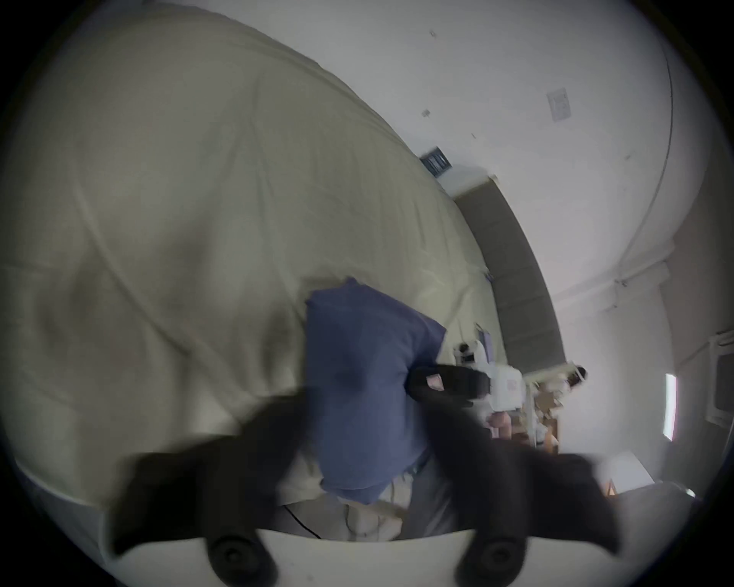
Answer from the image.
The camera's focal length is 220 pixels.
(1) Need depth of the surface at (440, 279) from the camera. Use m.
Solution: 0.524
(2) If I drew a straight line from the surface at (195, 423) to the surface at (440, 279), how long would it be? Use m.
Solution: 0.534
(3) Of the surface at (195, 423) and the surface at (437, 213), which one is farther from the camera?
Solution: surface at (437, 213)
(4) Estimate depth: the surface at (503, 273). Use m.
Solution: 0.892
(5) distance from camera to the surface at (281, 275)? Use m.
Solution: 0.177
